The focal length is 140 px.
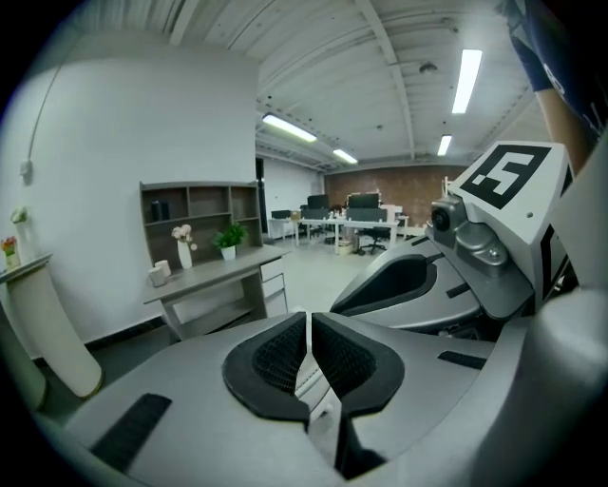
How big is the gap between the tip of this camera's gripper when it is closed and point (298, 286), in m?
1.87

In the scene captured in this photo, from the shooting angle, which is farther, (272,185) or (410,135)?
(272,185)

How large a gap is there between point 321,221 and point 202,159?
8.043ft

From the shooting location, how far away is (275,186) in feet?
13.76

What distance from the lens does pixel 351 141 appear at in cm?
317.3

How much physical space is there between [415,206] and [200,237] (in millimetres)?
5360

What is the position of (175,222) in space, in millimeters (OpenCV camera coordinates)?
(-873, -140, 758)

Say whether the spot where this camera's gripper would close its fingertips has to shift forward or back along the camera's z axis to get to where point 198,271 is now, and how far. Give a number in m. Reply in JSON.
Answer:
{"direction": "forward", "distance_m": 0.650}

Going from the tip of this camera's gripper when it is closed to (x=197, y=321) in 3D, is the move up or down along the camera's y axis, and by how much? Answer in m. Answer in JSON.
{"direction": "down", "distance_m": 0.517}

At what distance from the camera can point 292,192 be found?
15.378ft

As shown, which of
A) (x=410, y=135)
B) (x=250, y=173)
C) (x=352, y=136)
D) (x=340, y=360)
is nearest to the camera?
(x=340, y=360)

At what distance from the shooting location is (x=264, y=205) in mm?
3992

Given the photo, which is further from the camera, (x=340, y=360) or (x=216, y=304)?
(x=216, y=304)

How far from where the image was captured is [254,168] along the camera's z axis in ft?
3.99

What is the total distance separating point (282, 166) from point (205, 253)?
13.535 feet

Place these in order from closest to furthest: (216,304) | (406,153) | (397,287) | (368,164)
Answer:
1. (397,287)
2. (216,304)
3. (406,153)
4. (368,164)

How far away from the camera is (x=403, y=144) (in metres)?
2.87

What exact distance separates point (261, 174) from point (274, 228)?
1624 millimetres

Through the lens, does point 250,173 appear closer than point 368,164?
Yes

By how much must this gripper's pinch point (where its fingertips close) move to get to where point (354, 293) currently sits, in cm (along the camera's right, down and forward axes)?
(3.5, -0.8, 1.2)

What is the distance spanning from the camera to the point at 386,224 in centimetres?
221.5

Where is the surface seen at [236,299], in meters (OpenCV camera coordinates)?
(-0.633, 0.503, 1.172)

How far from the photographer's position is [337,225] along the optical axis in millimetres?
2895

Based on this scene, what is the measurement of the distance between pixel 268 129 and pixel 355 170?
348.1 centimetres

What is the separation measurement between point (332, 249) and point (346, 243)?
19.72 inches

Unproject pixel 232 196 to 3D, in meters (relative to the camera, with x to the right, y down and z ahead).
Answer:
(-0.620, -0.390, 1.096)

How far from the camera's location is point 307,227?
155.96 inches
